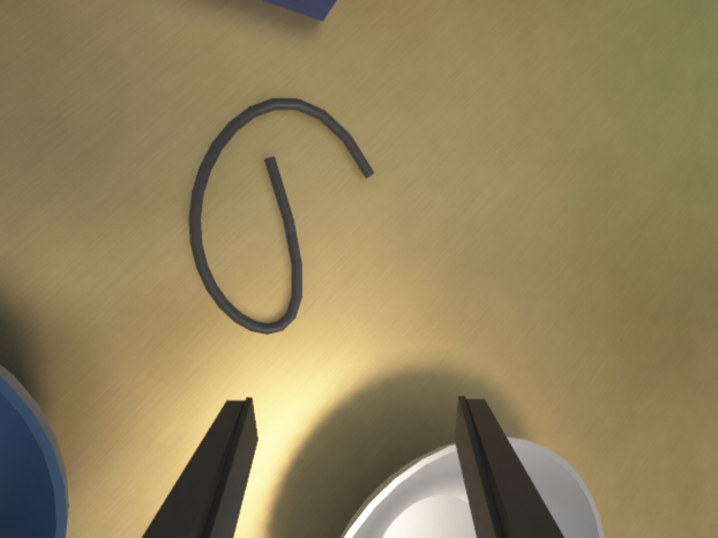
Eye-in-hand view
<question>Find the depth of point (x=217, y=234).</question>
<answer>about 223 mm</answer>
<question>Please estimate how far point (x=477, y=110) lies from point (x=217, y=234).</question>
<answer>about 160 mm</answer>
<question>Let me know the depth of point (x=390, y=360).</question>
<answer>about 258 mm</answer>
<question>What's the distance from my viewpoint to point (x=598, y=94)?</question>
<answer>about 303 mm</answer>
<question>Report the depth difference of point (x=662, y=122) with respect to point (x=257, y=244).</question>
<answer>about 95 mm</answer>
